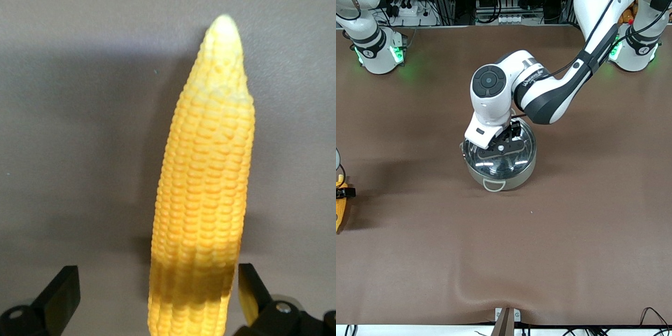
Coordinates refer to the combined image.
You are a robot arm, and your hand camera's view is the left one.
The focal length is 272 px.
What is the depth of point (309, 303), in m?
0.196
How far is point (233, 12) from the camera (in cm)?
13.7
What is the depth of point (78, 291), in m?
0.148
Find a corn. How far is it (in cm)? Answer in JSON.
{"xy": [206, 175], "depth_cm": 12.4}
